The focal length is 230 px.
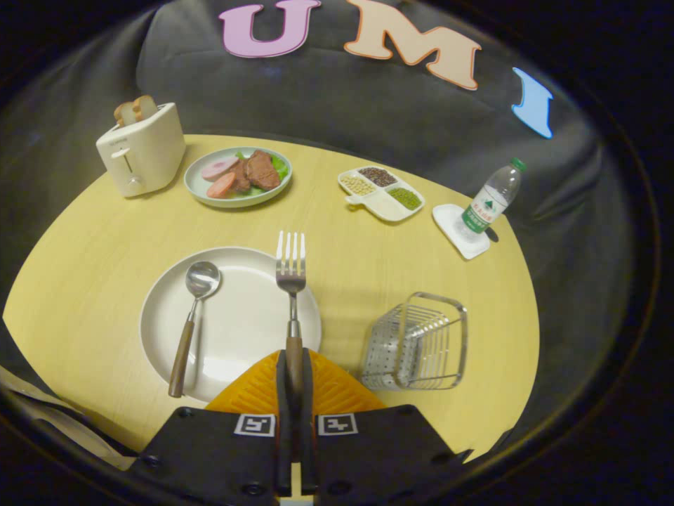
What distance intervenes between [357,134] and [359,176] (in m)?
0.178

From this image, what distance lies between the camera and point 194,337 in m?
0.211

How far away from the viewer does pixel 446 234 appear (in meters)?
0.429

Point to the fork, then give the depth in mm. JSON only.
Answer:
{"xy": [291, 281], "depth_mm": 158}

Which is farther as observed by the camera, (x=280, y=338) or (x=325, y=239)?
(x=325, y=239)

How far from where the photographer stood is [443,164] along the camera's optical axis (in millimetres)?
548

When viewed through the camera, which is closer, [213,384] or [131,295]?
[213,384]

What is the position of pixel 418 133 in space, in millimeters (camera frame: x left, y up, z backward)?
(-222, 346, -490)

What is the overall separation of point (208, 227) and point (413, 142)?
53.5cm

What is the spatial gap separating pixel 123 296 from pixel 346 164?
55.2 cm

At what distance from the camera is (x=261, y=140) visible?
539 millimetres

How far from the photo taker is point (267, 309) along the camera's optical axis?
0.258m

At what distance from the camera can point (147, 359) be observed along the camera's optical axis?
0.155 metres

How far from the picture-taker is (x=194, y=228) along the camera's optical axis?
1.040 ft

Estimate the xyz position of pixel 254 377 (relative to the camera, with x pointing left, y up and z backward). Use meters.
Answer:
(0.039, -0.073, -0.095)

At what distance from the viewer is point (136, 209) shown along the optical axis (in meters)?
0.311

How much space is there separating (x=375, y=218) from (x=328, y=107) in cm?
36.3

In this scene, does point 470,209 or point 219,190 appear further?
point 470,209
